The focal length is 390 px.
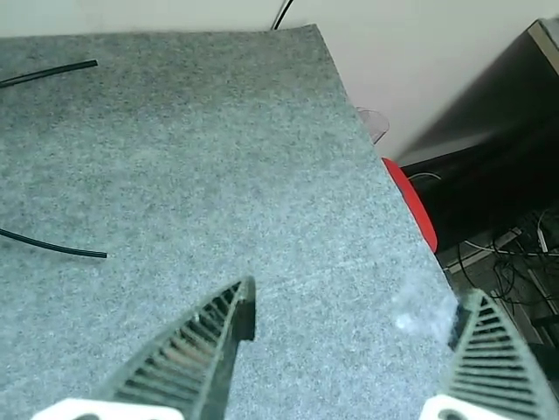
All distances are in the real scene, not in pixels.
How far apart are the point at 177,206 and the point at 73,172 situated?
3.55 inches

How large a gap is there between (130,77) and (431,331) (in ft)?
1.283

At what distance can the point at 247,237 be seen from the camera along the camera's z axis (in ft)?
1.211

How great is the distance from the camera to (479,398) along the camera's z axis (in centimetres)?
8.0

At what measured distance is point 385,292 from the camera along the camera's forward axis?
396 mm

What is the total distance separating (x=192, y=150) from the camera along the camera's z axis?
0.384 meters

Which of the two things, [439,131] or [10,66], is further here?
[439,131]

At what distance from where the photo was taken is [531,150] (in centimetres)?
85.3

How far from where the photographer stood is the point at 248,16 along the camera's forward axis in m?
0.454

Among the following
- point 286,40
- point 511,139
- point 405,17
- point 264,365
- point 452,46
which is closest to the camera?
point 264,365

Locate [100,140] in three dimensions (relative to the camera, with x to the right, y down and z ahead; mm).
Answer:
(-171, -63, 357)

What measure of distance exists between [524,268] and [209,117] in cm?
125.0

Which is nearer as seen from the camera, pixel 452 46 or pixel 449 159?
pixel 452 46

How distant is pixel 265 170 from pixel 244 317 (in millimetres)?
297

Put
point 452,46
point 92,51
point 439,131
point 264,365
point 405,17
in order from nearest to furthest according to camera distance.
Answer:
point 264,365, point 92,51, point 405,17, point 452,46, point 439,131

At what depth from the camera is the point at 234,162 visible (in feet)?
1.293

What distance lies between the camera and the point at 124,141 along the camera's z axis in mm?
364

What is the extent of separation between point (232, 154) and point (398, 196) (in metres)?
0.193

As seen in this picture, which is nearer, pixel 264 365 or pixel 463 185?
pixel 264 365

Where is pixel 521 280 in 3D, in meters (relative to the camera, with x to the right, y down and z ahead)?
(0.740, 0.223, 1.258)

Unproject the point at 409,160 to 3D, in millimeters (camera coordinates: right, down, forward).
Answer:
(358, -149, 1179)

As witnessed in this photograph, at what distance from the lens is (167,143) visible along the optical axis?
37.8 centimetres

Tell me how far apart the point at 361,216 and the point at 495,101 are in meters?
0.794
